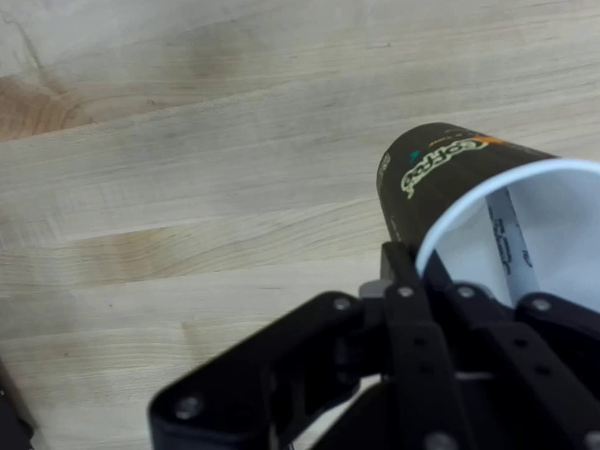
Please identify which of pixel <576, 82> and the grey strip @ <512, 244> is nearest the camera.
The grey strip @ <512, 244>.

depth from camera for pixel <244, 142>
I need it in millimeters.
About 317mm.

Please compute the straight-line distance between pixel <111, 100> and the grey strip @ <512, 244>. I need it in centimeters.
About 27.4cm.

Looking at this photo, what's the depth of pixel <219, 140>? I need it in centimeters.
About 32.0cm.

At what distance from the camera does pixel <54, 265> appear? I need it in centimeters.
About 39.6cm.

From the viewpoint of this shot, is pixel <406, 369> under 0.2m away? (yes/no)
Yes.

